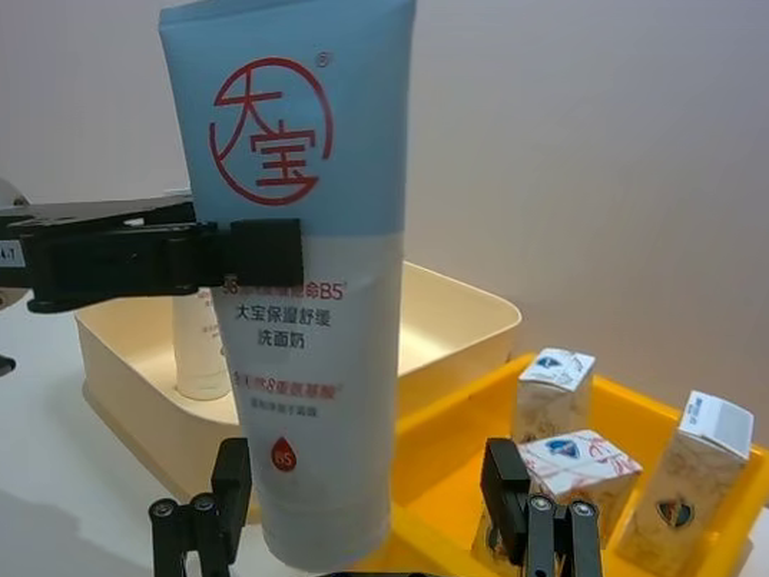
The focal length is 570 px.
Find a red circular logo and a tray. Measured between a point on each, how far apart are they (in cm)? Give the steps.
Red circular logo: at (271, 128), depth: about 13.6 cm
Tray: at (443, 454), depth: about 39.2 cm
Gap across the image: about 15.8 cm
Depth gap = 39.2 - 13.6 = 25.6 cm
Straight-line distance = sqrt(gap across the image^2 + depth gap^2) = sqrt(15.8^2 + 25.6^2) = 30.1 cm
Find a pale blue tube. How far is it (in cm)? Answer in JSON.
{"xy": [291, 86], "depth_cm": 13.0}
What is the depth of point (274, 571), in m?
0.326
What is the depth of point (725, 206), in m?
0.394
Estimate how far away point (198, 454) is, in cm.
33.6
